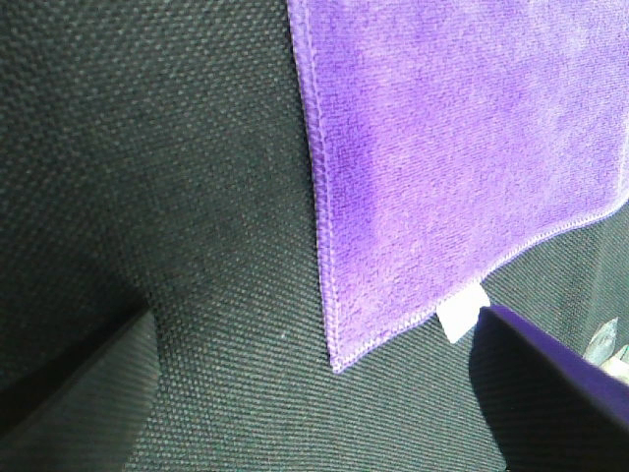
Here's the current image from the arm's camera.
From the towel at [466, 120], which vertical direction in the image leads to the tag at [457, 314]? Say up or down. down
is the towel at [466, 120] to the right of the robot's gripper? yes
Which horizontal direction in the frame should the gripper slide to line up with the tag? right
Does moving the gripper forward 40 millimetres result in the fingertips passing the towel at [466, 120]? no
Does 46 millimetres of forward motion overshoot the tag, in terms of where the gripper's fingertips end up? no
